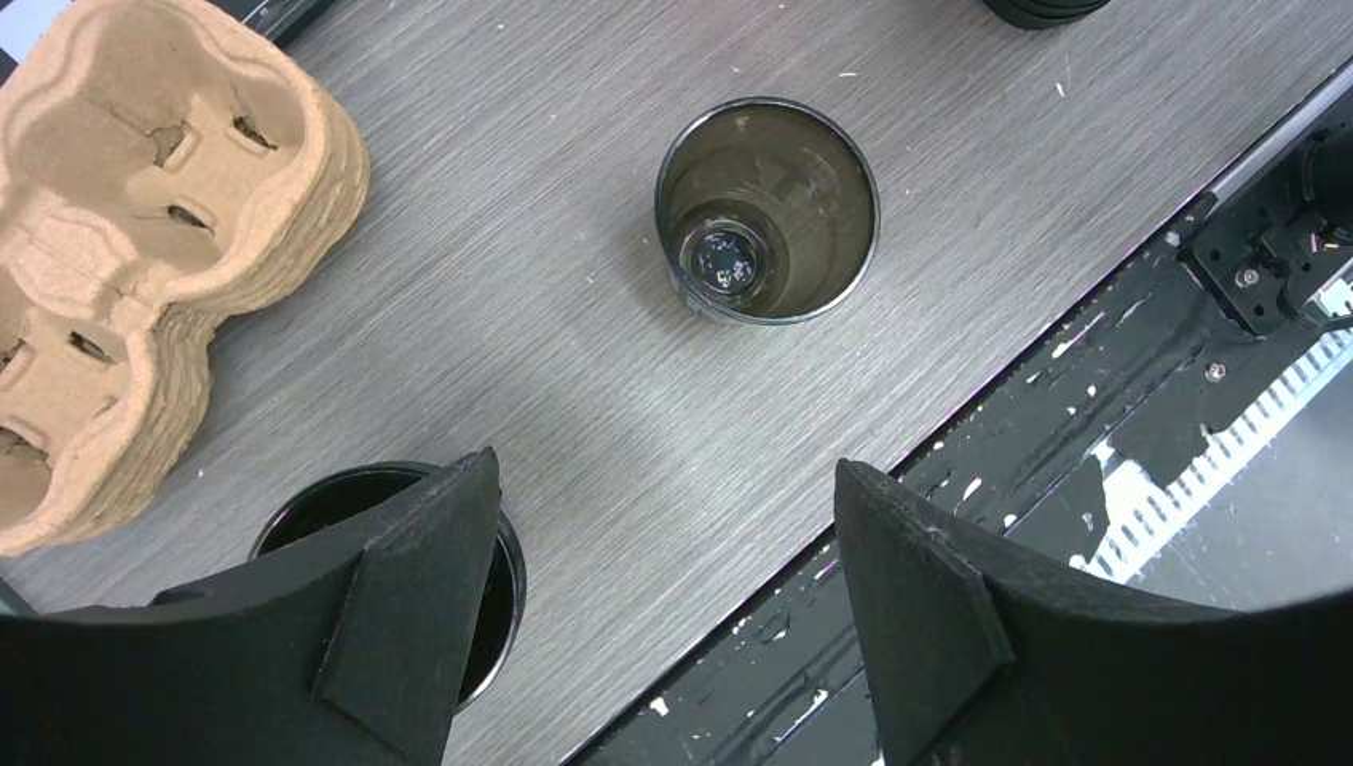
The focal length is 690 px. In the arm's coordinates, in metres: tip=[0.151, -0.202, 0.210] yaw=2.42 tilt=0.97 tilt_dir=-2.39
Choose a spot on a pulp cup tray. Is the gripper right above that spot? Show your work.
Pulp cup tray: at (142, 240)
Spot straight below the gripper: (618, 461)
Error right in the picture ≈ -0.182 m
Error up in the picture ≈ 0.082 m
Picture right, in the arm's axes = (cos(yaw), sin(yaw)) = (cos(2.42), sin(2.42)) = (-0.751, 0.661)
Picture up, in the arm's axes = (-sin(yaw), cos(yaw)) = (-0.661, -0.751)
Move = error right * picture right + error up * picture up = -0.182 * (-0.751, 0.661) + 0.082 * (-0.661, -0.751) = (0.082, -0.182) m
Goal = tip + move = (0.151, -0.202) + (0.082, -0.182) = (0.233, -0.384) m
Distance to move = sqrt(0.082^2 + (-0.182)^2) = 0.200 m
Lined up (within 0.02 m)? 0.200 >= 0.02, so no
